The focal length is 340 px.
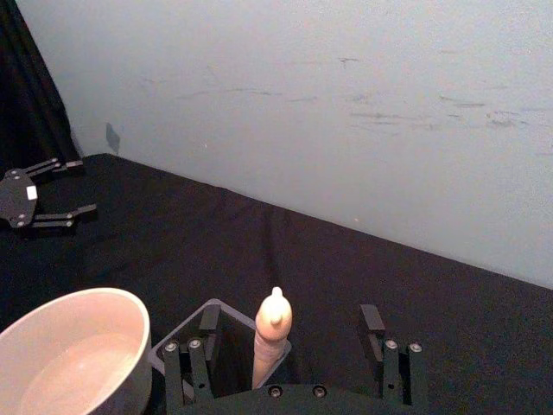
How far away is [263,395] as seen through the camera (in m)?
0.097

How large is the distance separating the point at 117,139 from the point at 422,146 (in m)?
0.684

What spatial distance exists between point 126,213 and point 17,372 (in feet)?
1.067

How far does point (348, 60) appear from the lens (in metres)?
0.373

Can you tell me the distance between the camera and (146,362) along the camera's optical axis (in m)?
0.261

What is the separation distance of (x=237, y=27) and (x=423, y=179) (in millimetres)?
304

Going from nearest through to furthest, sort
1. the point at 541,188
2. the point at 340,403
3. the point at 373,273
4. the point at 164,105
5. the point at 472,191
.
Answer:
the point at 340,403
the point at 541,188
the point at 472,191
the point at 373,273
the point at 164,105

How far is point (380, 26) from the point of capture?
1.104ft

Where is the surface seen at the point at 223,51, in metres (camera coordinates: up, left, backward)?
(0.220, 0.072, -0.476)

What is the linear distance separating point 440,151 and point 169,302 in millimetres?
339

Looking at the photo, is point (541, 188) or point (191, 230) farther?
point (191, 230)

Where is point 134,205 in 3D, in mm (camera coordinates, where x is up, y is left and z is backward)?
(4, 247, -598)

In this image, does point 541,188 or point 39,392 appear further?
point 541,188

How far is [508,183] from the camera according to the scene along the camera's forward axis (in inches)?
13.08

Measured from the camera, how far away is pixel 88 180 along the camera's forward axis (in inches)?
28.02

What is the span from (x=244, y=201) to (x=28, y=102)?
0.667 m

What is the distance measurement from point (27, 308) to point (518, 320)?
53.0 centimetres

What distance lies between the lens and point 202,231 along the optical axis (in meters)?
0.504

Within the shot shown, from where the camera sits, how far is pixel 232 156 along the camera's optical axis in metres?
0.570

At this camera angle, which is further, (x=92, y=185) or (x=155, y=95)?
(x=92, y=185)

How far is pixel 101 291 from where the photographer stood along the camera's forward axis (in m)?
0.305

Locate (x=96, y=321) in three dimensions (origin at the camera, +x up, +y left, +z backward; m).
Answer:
(-0.105, 0.165, -0.313)

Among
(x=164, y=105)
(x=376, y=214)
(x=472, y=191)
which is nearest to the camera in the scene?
(x=472, y=191)
